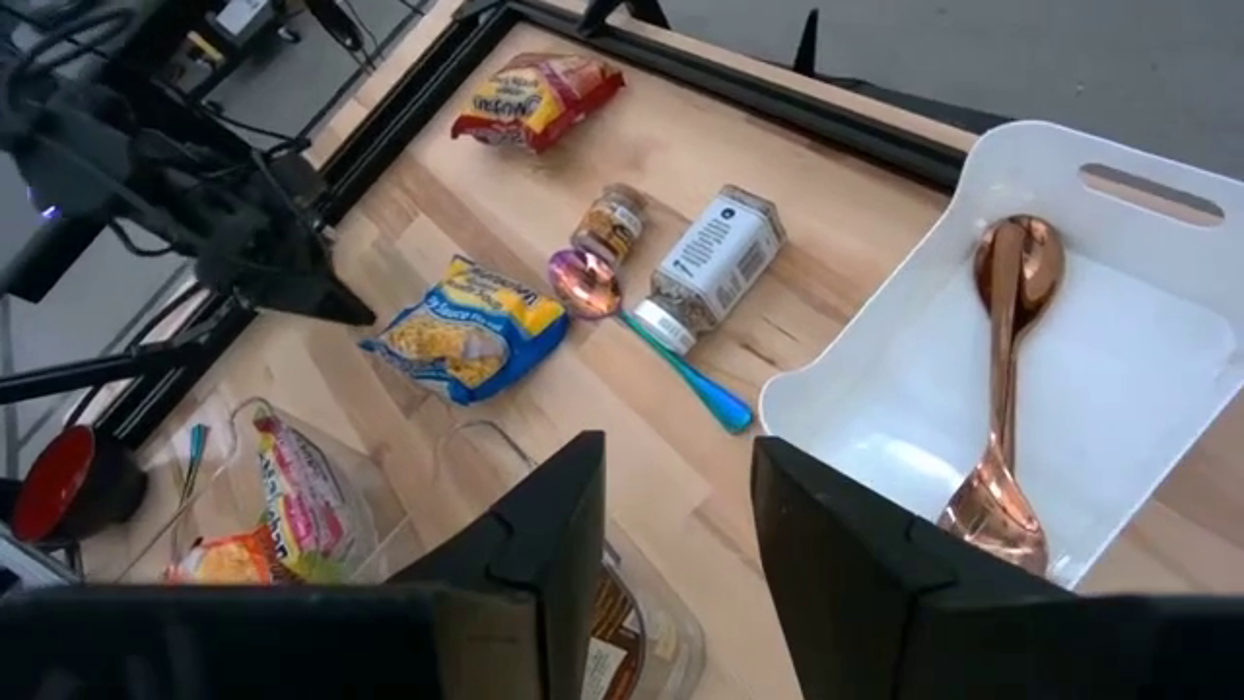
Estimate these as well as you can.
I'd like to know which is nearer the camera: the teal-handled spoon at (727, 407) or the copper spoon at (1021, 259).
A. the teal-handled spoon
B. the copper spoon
B.
